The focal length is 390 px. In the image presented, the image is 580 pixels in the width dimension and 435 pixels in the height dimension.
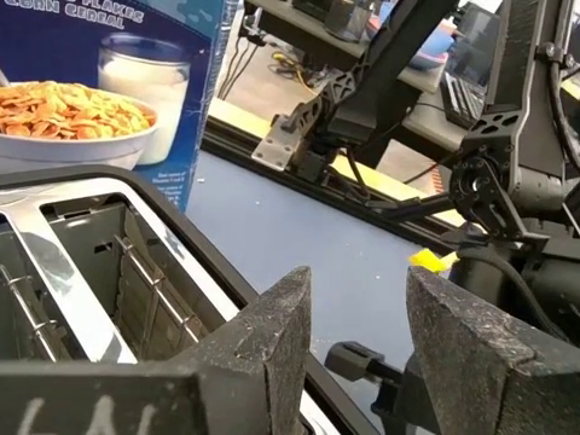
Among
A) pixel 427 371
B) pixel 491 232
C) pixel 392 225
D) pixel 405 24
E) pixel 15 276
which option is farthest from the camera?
pixel 392 225

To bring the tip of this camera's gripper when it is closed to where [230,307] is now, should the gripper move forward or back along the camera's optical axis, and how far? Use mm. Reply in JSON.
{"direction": "forward", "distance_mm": 50}

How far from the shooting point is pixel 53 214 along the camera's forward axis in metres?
0.172

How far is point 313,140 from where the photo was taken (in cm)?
55.8

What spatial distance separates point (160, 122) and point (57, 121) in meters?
0.072

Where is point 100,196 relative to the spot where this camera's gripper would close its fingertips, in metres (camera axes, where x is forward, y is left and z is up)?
(0.076, 0.105, 0.030)

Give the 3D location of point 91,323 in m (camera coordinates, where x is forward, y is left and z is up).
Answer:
(0.133, 0.064, -0.035)

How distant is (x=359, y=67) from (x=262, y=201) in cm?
21.3

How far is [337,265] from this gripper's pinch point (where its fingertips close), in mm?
388

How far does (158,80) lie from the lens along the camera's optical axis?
0.311 metres

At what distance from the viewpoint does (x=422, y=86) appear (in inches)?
32.62

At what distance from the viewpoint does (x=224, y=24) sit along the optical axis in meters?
0.311

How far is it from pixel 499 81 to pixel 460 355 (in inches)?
10.78

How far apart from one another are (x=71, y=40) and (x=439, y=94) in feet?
3.335

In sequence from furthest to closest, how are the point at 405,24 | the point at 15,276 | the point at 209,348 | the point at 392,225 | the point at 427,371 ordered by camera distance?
1. the point at 392,225
2. the point at 405,24
3. the point at 15,276
4. the point at 427,371
5. the point at 209,348

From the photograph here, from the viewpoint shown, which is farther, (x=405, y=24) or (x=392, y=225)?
(x=392, y=225)

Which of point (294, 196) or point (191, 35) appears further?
point (294, 196)

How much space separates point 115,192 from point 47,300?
62mm

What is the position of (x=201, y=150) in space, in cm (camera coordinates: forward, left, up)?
(58.4, 12.7, 9.7)

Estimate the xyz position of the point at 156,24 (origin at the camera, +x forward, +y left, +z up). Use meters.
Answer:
(0.287, 0.094, 0.137)

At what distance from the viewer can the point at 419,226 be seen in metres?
0.600

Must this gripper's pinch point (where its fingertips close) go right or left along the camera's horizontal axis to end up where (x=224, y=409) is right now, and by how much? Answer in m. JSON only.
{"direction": "left", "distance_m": 0.028}

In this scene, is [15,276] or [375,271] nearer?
[15,276]

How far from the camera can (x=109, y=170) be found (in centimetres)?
19.7

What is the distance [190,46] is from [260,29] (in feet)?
2.187

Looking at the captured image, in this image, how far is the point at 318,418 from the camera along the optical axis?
13.6cm

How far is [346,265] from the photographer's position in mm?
497
